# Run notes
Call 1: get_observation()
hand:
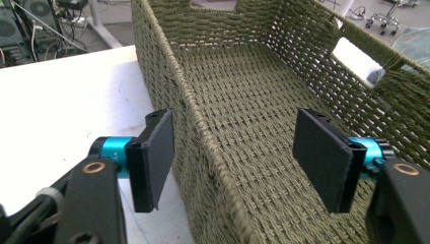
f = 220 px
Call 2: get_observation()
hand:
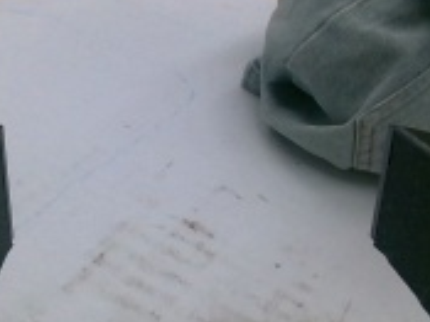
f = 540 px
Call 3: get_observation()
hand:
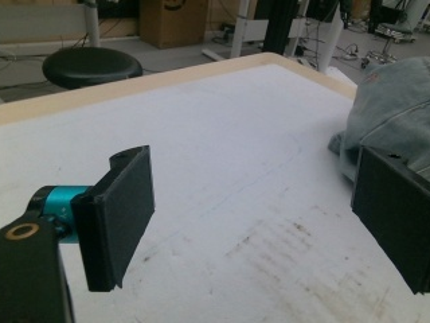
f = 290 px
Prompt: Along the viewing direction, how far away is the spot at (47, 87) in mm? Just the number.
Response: 1672

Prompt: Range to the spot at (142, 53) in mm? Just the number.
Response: 2278

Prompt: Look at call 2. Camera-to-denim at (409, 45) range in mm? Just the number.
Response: 284

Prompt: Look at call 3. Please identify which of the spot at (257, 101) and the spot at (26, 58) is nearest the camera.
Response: spot at (257, 101)

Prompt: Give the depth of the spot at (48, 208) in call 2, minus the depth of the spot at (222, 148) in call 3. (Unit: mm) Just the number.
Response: -69

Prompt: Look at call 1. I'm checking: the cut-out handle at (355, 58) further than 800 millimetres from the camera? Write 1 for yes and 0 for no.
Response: 0

